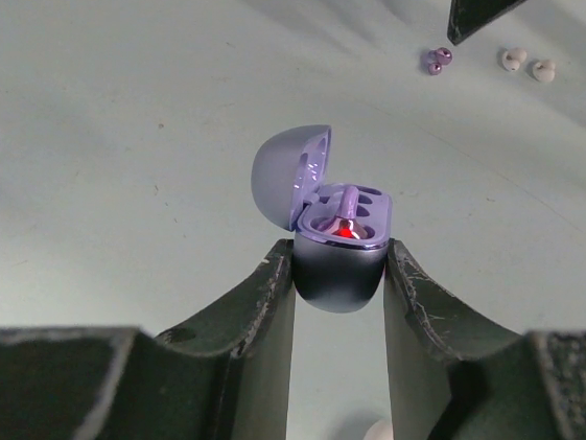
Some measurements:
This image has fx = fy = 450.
If the lid were slid to the purple charging case at (337, 263), which way would it move in the image, down or up? Return JSON. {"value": "down"}
Please say whether the lid is narrow enough for gripper fingers that open to 1 cm. Return JSON. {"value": false}
